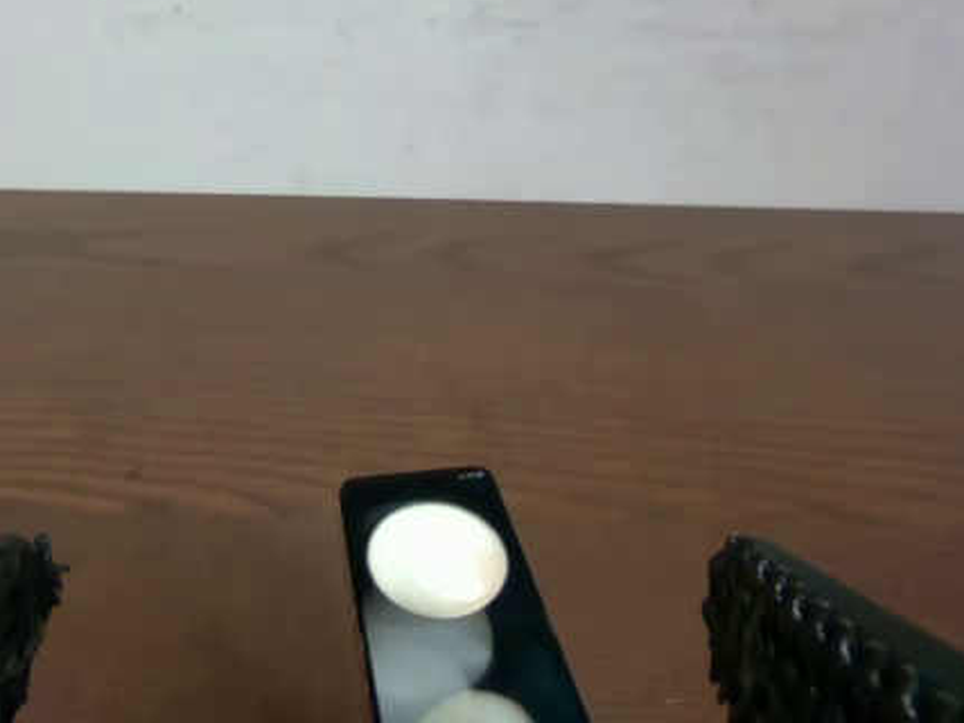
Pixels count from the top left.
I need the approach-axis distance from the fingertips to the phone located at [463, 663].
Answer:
105 mm
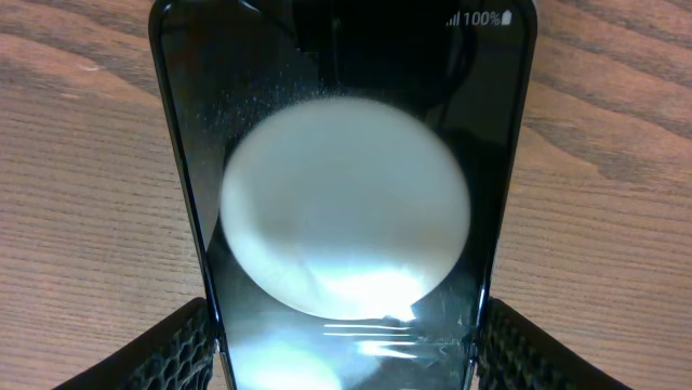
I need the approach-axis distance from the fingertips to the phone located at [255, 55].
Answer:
8 mm
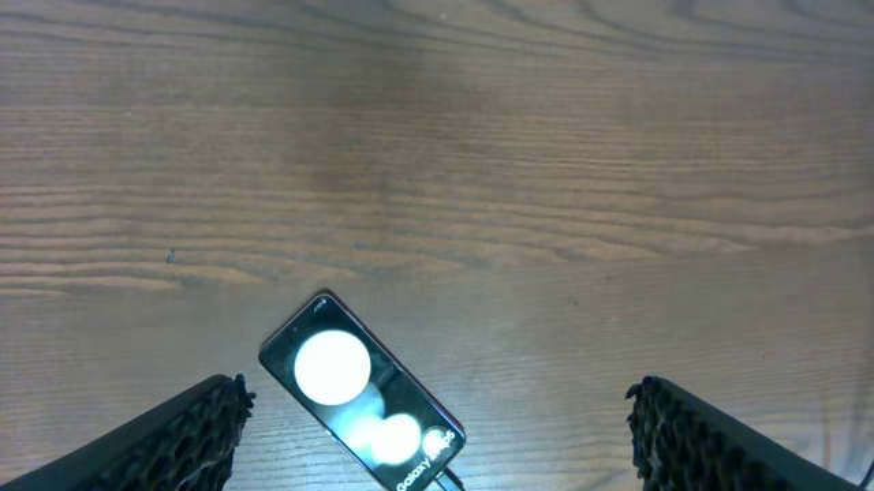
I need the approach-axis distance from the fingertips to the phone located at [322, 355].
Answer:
193 mm
